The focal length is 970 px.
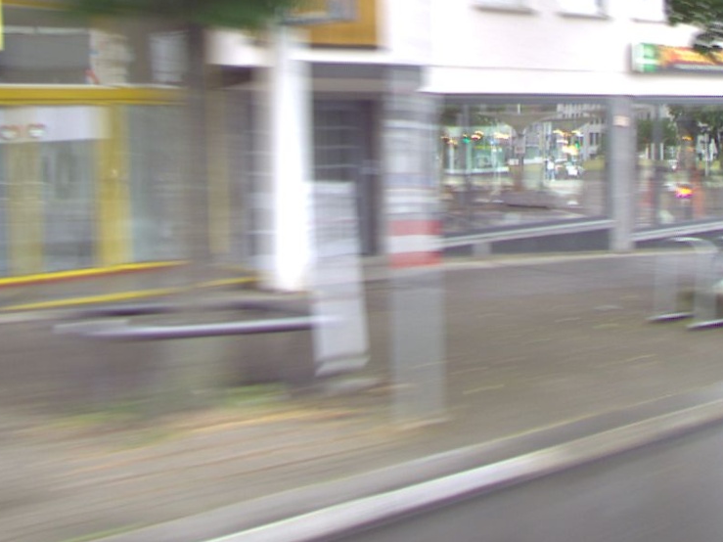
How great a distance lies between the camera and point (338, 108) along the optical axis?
14.9 metres

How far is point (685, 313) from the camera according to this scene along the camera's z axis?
9596 millimetres

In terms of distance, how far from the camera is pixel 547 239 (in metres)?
16.3

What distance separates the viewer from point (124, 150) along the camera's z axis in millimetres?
11713

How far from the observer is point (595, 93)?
54.5ft

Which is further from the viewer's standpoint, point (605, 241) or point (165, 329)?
point (605, 241)

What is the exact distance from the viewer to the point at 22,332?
25.7ft

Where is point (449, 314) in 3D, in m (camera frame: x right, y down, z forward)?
(0.84, 0.39, 9.35)

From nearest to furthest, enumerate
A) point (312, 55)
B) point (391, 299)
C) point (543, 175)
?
1. point (391, 299)
2. point (312, 55)
3. point (543, 175)

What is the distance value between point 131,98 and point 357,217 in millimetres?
3975

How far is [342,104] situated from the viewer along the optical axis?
13.8m

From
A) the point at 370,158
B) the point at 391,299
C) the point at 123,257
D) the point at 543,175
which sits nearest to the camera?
the point at 391,299

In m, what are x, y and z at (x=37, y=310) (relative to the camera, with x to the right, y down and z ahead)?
(-2.98, 0.35, 8.93)

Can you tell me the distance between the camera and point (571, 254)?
16.2 meters

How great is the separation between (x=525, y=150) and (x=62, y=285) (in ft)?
54.3

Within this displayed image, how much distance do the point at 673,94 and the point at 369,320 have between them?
11.2 metres

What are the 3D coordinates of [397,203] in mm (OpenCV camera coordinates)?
(526, -968, 14139)

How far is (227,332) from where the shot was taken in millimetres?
8126

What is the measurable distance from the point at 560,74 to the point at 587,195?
2.32 meters

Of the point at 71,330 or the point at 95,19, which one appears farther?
the point at 71,330

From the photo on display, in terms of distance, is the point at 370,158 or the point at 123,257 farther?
the point at 370,158

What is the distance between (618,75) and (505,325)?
9.53 m

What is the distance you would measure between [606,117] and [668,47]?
1858 millimetres
